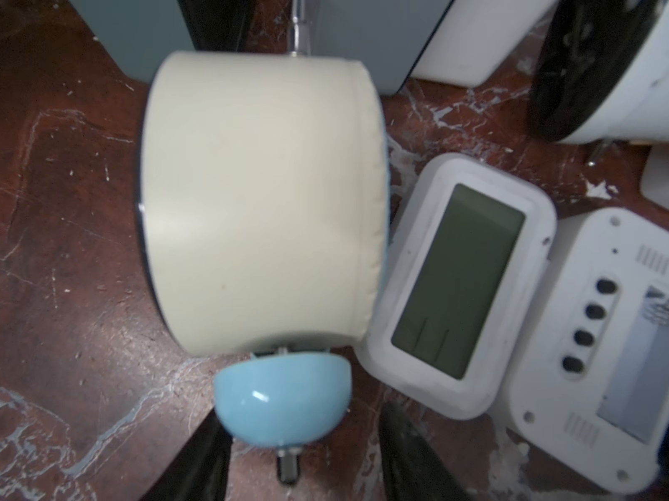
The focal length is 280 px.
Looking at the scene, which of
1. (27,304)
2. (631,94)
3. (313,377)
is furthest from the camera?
(27,304)

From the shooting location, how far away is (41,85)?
0.134m

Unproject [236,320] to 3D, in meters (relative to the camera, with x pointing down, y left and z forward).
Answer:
(0.015, 0.022, 0.061)

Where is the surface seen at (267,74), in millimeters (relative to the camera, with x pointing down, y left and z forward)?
(-38, 16, 63)

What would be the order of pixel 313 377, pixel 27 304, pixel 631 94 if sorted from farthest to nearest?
pixel 27 304
pixel 631 94
pixel 313 377

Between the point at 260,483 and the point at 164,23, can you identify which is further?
the point at 260,483

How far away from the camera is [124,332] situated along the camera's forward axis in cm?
12.4

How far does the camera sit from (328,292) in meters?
0.063

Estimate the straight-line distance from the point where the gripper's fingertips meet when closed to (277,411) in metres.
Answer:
0.041

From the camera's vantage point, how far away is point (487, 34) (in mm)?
117

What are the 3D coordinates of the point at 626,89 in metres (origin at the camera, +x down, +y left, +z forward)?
(-0.046, -0.089, 0.098)

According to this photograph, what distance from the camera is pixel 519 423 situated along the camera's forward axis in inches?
4.21

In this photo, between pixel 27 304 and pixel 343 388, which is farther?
pixel 27 304

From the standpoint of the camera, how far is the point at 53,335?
4.74 inches

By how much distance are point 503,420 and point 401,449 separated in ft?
0.202

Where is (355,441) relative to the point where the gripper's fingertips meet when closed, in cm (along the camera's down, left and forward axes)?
(2.9, -1.9, 3.4)

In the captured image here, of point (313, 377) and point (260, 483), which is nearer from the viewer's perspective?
point (313, 377)

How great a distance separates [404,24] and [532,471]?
180mm

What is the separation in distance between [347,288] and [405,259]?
55 mm

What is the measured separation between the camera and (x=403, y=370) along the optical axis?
0.106 metres

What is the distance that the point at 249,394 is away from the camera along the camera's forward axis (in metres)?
0.058

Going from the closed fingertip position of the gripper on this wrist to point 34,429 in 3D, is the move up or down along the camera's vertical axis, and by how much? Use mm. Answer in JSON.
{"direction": "down", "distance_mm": 26}

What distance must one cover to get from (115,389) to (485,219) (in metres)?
0.176

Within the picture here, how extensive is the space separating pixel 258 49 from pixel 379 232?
0.139m

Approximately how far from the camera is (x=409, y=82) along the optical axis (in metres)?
0.153

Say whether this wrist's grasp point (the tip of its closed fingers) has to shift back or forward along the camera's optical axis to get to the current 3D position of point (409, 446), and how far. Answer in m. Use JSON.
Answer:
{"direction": "back", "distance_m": 0.020}

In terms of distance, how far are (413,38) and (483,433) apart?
0.157m
